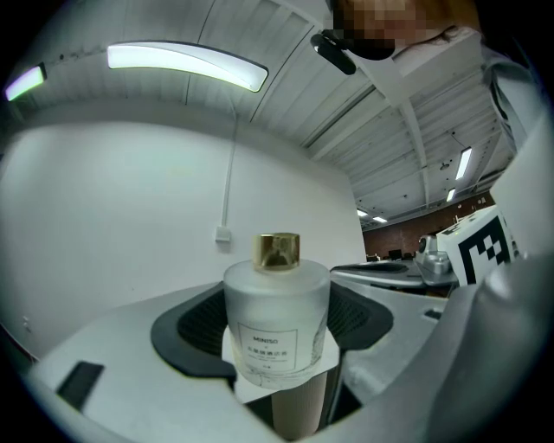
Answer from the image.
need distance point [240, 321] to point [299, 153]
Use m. About 1.86m
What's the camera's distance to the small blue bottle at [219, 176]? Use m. Not found
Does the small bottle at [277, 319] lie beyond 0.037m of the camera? Yes
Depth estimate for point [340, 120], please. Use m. About 1.29m
